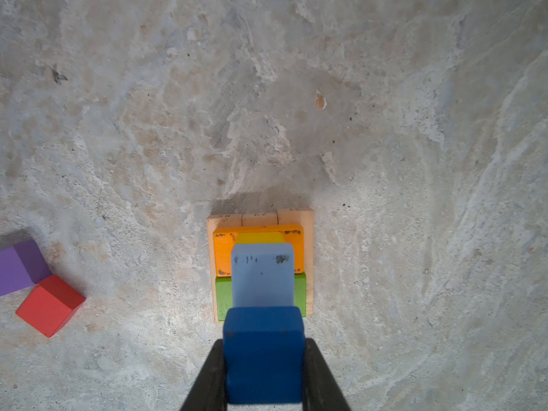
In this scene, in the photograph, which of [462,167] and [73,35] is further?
[462,167]

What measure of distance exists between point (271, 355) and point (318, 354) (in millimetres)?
17

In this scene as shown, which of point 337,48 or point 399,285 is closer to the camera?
point 337,48

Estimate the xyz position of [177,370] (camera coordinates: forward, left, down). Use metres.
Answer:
(0.186, 0.083, 0.132)

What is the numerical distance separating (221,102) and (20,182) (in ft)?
0.50

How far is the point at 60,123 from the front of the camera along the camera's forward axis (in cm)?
15.7

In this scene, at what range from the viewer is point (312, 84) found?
0.539ft

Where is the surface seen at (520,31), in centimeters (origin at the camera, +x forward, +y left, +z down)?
(16.8, -16.3, -10.7)

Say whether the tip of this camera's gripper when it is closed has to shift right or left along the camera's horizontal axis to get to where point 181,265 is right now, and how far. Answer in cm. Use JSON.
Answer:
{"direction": "left", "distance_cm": 6.8}

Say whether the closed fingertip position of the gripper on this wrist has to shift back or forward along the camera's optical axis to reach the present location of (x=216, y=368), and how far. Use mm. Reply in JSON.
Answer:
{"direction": "back", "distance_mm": 18}

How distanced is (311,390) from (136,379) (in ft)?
0.64

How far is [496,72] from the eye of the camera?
17.1 centimetres

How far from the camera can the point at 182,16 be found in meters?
0.15

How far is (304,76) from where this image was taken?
0.16 meters

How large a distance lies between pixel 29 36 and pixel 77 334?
20.2 cm

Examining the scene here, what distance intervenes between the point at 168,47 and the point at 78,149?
0.09 meters

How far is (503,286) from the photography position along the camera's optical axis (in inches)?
7.60

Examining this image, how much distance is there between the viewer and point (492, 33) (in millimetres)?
167

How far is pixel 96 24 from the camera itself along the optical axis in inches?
5.96

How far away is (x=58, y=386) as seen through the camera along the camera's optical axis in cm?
18.2

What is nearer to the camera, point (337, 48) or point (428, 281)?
point (337, 48)

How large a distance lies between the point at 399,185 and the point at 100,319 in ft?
0.83

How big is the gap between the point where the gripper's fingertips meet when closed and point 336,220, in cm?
11.0

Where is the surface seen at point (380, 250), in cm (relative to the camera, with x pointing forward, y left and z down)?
(18.2, -8.3, 3.4)

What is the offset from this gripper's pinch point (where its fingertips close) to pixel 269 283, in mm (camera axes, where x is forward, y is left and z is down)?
(12, -2, -23)
